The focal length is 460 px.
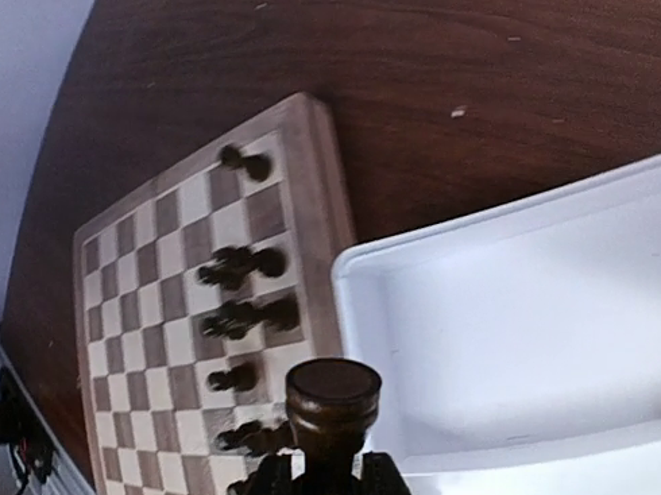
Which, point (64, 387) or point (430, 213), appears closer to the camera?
point (430, 213)

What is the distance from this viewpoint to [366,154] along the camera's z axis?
0.856ft

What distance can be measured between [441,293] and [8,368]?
627 mm

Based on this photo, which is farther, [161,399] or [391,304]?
[161,399]

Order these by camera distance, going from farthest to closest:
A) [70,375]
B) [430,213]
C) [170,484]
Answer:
[70,375]
[170,484]
[430,213]

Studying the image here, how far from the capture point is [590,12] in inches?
7.65

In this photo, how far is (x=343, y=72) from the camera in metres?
0.277

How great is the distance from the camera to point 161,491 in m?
0.286

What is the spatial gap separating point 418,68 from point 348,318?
0.149 metres

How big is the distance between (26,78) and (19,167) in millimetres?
140

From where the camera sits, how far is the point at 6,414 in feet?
1.508

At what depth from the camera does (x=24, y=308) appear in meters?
0.518

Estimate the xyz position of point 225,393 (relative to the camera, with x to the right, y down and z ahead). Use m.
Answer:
(-0.062, 0.088, 0.262)

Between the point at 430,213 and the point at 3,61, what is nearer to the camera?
the point at 430,213

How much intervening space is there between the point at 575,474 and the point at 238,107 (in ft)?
1.037

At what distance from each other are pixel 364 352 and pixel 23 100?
66.6 cm

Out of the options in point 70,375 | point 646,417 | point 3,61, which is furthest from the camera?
point 3,61

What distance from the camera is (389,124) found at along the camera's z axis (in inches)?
10.02

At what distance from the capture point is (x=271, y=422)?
0.792 feet

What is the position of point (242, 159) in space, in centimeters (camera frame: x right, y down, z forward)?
(-4.9, -4.8, 24.7)

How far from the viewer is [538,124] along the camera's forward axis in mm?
207

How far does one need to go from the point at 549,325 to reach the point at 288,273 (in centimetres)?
13.8

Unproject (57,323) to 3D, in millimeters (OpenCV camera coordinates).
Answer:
(-309, 88, 453)
